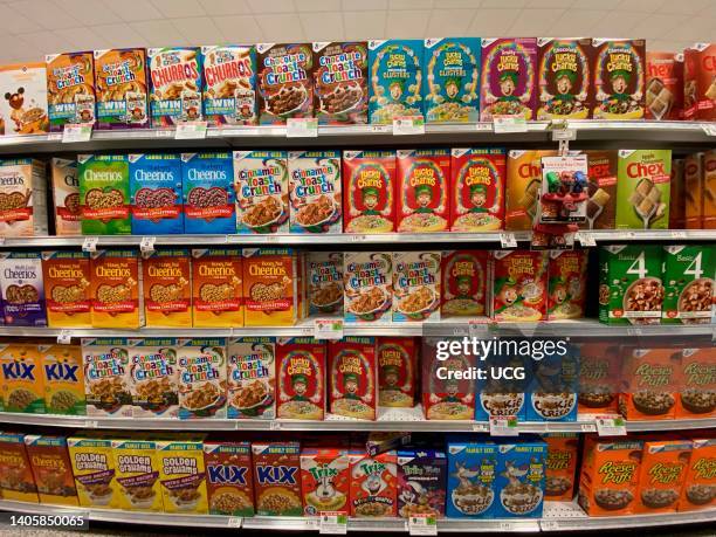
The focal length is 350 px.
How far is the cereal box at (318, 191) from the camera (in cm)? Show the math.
Opposite edges: (314, 151), (316, 233)
Actual span: about 38.7 cm
Span in pixels = sqrt((316 - 314)^2 + (233 - 151)^2) = 82 px
Distance = focal length * actual span / span in pixels = 350 * 38.7 / 82 = 165.2 cm
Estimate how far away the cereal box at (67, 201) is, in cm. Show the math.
Opposite edges: (62, 158), (69, 235)
Actual span: about 40.1 cm
Span in pixels = sqrt((69 - 62)^2 + (235 - 158)^2) = 77 px
Distance = focal length * actual span / span in pixels = 350 * 40.1 / 77 = 182.3 cm
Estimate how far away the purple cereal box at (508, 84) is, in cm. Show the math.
Opposite edges: (509, 37), (509, 116)
Actual span: about 35.7 cm
Span in pixels = 116 - 37 = 79 px
Distance = focal length * actual span / span in pixels = 350 * 35.7 / 79 = 158.2 cm
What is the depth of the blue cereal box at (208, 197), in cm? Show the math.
Opposite edges: (207, 152), (210, 233)
Actual span: about 39.5 cm
Span in pixels = sqrt((210 - 207)^2 + (233 - 152)^2) = 81 px
Distance = focal length * actual span / span in pixels = 350 * 39.5 / 81 = 170.7 cm
